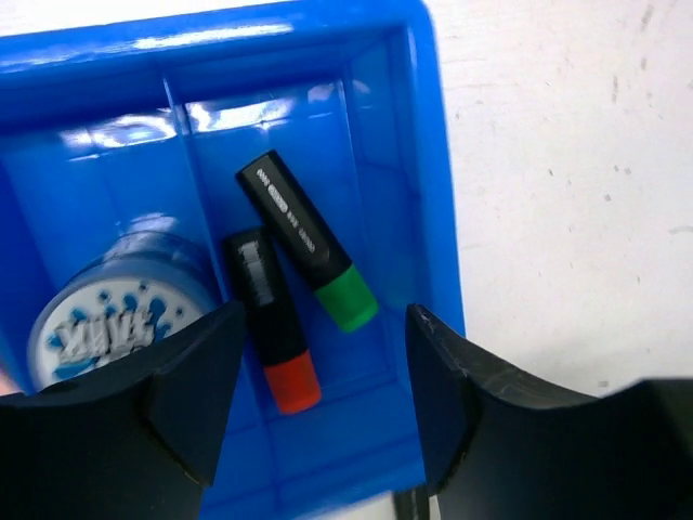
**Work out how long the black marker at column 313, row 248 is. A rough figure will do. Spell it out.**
ten centimetres

